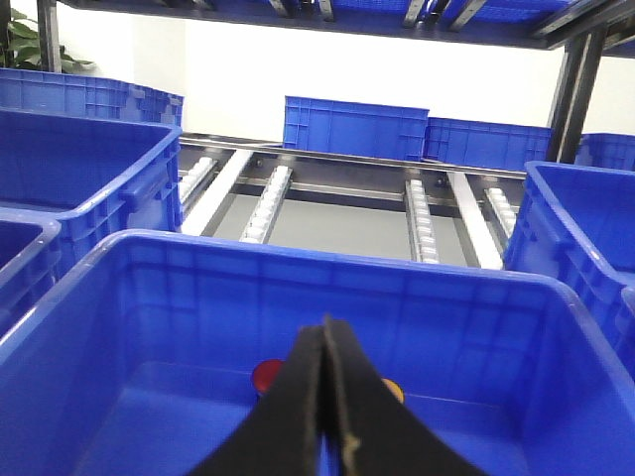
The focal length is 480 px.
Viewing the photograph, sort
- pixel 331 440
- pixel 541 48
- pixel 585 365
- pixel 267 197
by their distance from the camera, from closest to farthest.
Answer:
pixel 331 440 → pixel 585 365 → pixel 267 197 → pixel 541 48

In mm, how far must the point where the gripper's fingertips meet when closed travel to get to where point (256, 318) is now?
379

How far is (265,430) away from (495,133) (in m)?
1.683

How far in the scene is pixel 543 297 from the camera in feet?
1.437

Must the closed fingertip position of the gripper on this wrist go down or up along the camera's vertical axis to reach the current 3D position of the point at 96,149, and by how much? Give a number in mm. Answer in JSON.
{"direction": "up", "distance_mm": 154}

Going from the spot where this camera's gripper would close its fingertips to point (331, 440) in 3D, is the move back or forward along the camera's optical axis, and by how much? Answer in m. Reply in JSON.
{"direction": "back", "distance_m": 0.021}

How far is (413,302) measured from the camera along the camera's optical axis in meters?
0.458

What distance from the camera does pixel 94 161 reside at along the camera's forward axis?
775mm

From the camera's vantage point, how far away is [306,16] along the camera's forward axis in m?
1.792

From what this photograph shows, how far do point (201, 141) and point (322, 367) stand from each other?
1067mm

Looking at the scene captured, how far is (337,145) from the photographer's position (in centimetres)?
138.4

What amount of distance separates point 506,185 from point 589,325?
27.31 inches

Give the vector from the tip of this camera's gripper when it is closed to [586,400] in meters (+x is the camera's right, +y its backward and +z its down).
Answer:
(0.196, -0.245, 0.096)

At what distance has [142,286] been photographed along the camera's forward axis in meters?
0.480

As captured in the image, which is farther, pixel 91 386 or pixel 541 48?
pixel 541 48

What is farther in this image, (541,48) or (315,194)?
(541,48)

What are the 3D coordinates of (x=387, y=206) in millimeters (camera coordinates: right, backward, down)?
(145, -1061, -46)

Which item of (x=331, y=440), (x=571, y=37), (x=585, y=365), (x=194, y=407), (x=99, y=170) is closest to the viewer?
(x=331, y=440)

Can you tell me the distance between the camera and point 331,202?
3.510 feet

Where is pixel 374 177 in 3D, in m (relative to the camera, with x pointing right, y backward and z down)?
(0.117, -1.064, -0.111)

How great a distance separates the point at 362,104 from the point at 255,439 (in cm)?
134.0

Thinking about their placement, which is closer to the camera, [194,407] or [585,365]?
[585,365]

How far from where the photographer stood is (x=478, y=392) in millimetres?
500

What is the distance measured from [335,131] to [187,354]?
96.6 cm

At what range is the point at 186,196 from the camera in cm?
90.4

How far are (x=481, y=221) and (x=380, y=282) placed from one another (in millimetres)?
464

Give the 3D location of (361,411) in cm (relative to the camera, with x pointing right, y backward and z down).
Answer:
(0.6, -7.7, 2.9)
